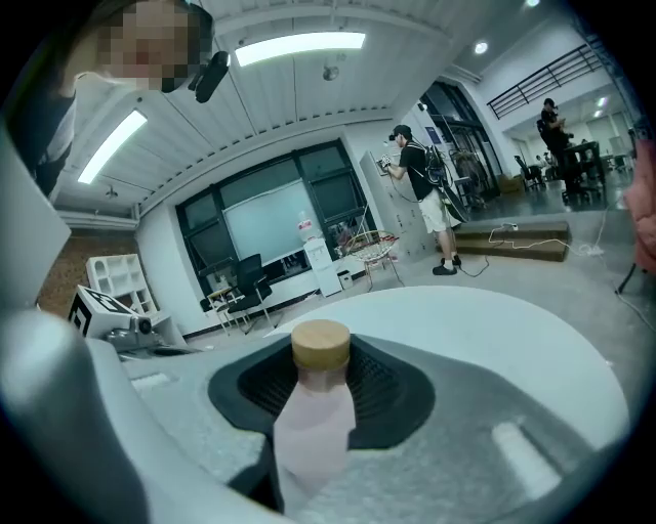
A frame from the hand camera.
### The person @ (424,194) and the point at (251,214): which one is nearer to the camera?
The person @ (424,194).

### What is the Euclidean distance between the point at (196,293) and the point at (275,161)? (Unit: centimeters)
Roughly 296.7 centimeters.

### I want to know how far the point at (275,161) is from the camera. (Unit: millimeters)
Roughly 2664 millimeters.

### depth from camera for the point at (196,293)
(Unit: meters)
Roughly 2.418 meters.

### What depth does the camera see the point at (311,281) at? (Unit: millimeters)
Roughly 2536 millimeters.

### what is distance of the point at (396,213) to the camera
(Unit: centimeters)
Roughly 212.6 centimeters.

